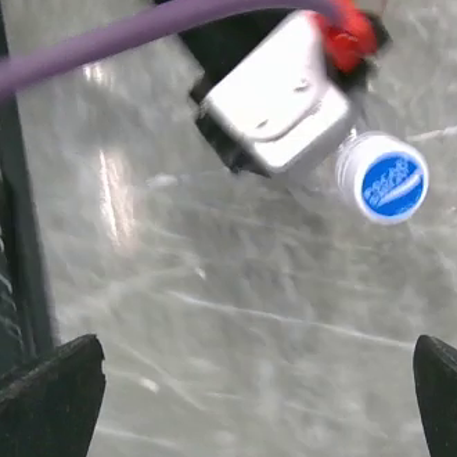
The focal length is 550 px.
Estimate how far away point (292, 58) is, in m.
0.202
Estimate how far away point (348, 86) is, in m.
0.203
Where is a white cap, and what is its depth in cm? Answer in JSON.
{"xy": [381, 171], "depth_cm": 20.0}
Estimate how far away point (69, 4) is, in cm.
47.8
